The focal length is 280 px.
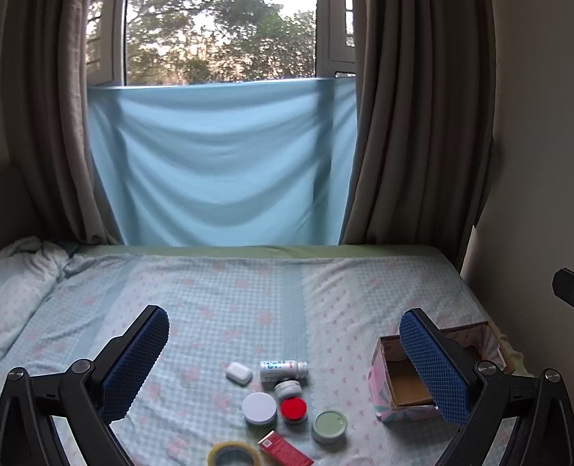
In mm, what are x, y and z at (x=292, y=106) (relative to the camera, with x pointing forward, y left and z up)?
(1015, -24, 505)

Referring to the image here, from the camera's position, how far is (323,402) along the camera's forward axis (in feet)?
1.680

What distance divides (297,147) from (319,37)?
484 millimetres

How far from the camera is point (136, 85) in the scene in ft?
3.161

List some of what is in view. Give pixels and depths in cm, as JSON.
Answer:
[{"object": "bed", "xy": [241, 297], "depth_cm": 80.1}]

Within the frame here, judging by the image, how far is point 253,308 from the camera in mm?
763

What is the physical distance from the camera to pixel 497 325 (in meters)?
0.784

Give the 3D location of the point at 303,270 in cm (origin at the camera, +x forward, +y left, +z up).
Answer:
(90.7, -5.6, -12.5)

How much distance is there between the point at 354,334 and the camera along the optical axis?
2.216 feet

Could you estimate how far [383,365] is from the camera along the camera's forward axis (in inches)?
19.48

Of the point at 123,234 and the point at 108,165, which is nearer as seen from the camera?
the point at 108,165

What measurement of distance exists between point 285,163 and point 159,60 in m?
0.739

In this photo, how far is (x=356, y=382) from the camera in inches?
21.71

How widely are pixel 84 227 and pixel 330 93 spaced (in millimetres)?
1174

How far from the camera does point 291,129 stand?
3.471ft

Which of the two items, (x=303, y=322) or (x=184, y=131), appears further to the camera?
(x=184, y=131)

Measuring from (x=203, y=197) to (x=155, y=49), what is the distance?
0.725m

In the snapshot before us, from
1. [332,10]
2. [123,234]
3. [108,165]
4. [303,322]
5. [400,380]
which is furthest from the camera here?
[123,234]
